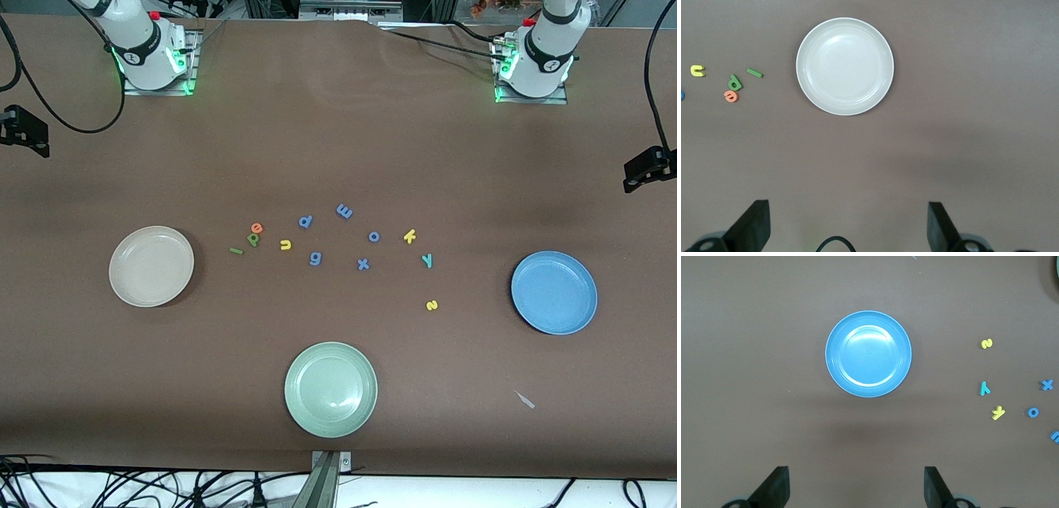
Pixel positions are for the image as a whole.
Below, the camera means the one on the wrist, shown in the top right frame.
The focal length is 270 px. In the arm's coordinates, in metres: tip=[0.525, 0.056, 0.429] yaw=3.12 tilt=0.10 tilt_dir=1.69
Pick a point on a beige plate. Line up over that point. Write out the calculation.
Beige plate: pixel (844, 66)
Spot straight below the gripper: (859, 96)
Gap right in the image ~ -0.029 m
Gap up in the image ~ 0.063 m
Image right, in the arm's axes = (cos(yaw), sin(yaw)) = (cos(3.12), sin(3.12)) = (-1.000, 0.022)
Image up, in the arm's axes = (-sin(yaw), cos(yaw)) = (-0.022, -1.000)
Move = gap right * image right + gap up * image up = -0.029 * (-1.000, 0.022) + 0.063 * (-0.022, -1.000) = (0.028, -0.064) m
Goal = tip + move = (0.525, 0.056) + (0.028, -0.064) = (0.553, -0.008) m
Length of the move = sqrt(0.028**2 + (-0.064)**2) = 0.070 m
Already lined up (within 0.02 m)? 0.070 >= 0.02, so no
